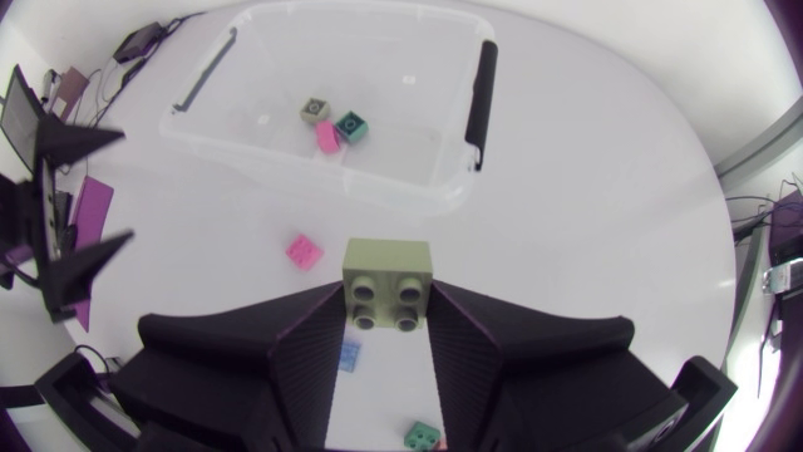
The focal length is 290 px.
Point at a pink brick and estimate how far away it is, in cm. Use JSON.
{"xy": [328, 138], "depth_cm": 35.0}
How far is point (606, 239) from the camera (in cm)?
30.9
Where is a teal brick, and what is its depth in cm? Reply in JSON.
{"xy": [354, 123], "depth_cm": 35.1}
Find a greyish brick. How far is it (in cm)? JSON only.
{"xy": [315, 112], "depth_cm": 36.8}
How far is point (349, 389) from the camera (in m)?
0.284
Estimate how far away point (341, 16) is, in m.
0.239
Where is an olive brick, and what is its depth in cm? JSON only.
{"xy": [385, 288], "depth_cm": 9.8}
